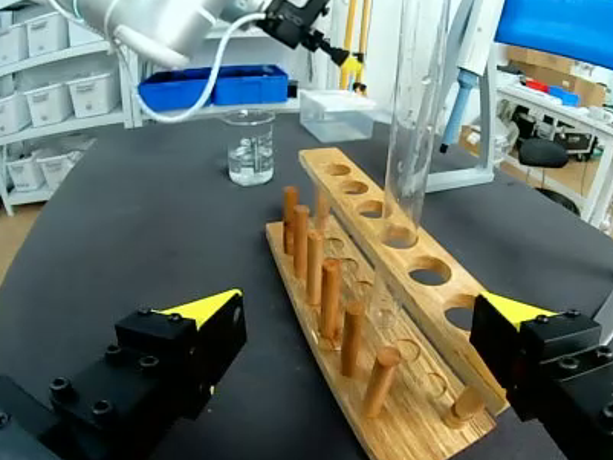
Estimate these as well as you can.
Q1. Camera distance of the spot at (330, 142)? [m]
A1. 0.537

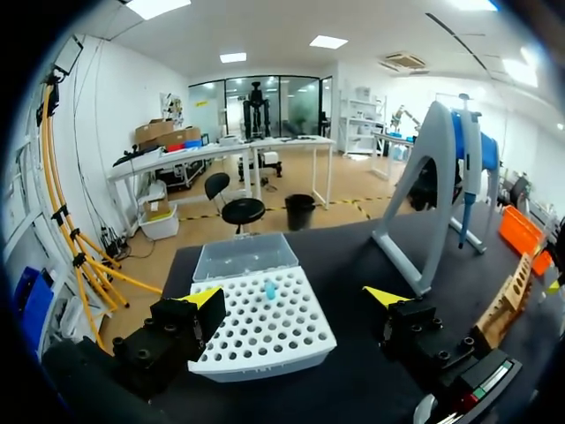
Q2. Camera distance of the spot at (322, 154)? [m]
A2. 4.344

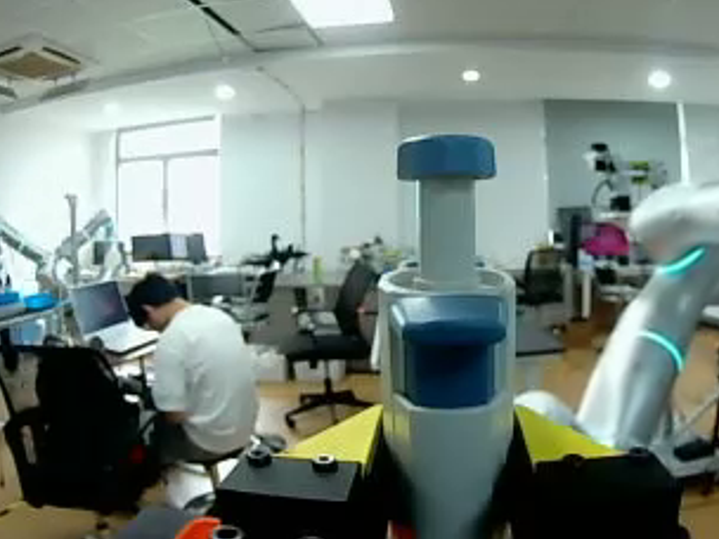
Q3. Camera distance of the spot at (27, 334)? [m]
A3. 3.812

